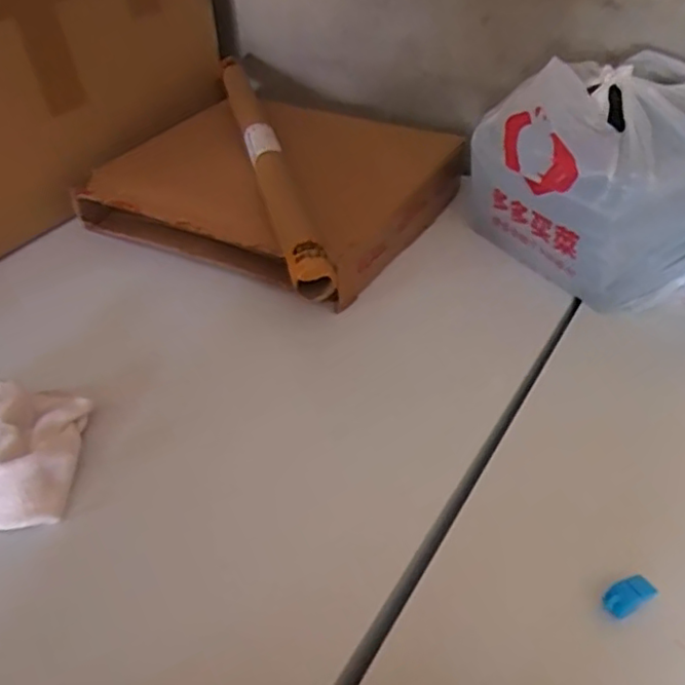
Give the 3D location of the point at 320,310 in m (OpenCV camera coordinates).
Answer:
(-0.021, -0.031, 0.650)

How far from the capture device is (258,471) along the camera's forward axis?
569mm

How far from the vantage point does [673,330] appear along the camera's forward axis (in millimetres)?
605

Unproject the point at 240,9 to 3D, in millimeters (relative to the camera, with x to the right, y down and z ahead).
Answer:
(-158, -515, 1018)

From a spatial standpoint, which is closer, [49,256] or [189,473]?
[189,473]

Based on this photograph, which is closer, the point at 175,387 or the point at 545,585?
the point at 545,585

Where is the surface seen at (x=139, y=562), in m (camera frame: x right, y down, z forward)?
(-0.171, 0.185, 0.551)

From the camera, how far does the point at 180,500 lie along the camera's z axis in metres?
0.55

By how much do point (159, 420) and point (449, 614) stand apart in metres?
0.29

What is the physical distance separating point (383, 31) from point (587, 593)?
73.8cm

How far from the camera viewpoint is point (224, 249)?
0.71 metres

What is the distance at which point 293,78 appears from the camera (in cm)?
101.4

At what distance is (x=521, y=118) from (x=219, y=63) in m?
0.54

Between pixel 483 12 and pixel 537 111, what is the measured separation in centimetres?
28.8

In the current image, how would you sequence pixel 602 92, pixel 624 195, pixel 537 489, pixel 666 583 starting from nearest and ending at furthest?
pixel 666 583
pixel 537 489
pixel 624 195
pixel 602 92

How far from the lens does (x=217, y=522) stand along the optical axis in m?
0.56

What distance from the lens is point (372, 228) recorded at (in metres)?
0.66

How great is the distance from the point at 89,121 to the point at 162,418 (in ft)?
1.42

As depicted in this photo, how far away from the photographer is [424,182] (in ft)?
2.38

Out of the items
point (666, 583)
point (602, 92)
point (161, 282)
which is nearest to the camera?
point (666, 583)

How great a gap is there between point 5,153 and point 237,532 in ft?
1.63

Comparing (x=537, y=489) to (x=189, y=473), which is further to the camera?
(x=189, y=473)

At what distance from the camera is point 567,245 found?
2.026 feet
